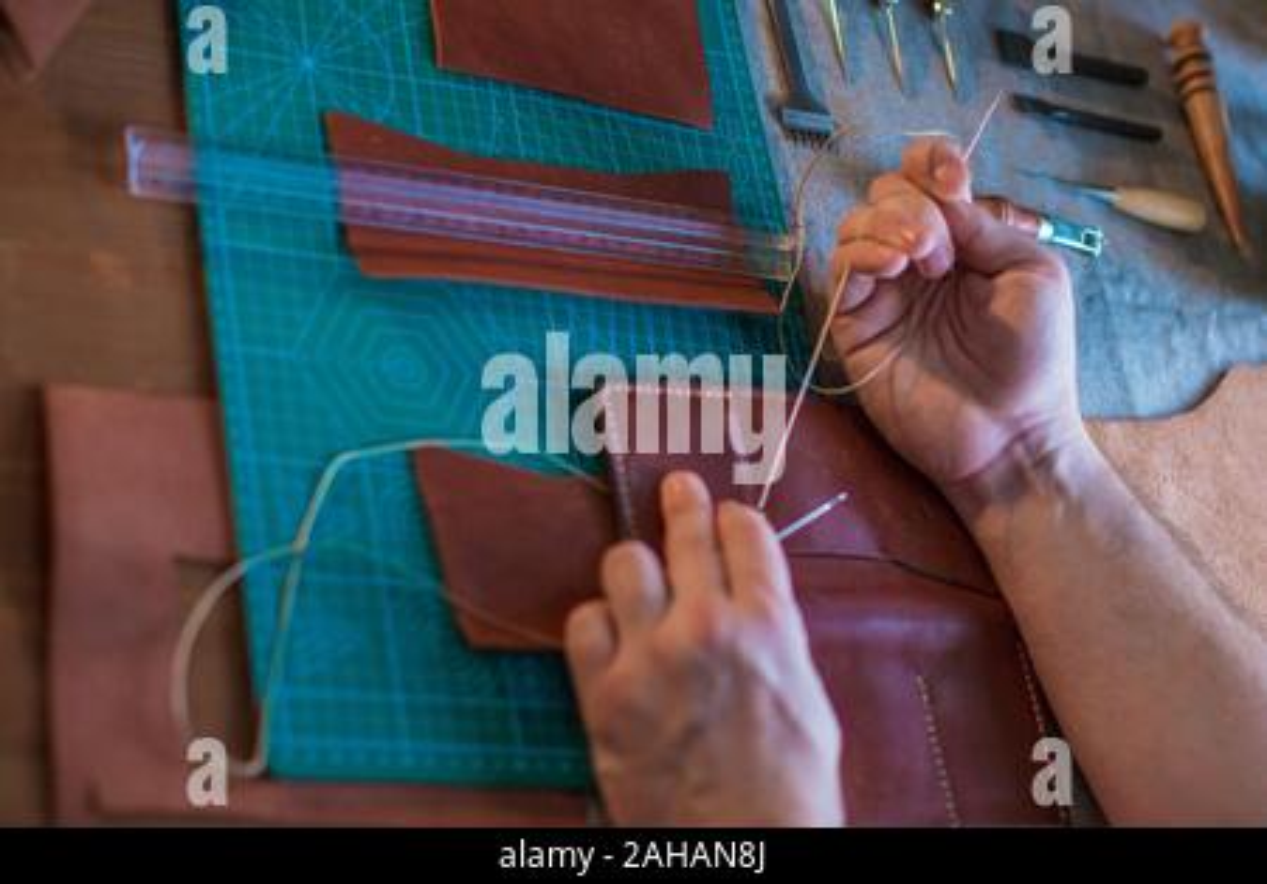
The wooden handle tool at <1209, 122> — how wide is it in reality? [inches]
around 0.7 in
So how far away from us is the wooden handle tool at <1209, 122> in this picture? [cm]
around 100.4 cm
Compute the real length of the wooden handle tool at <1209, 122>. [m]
around 0.120 m
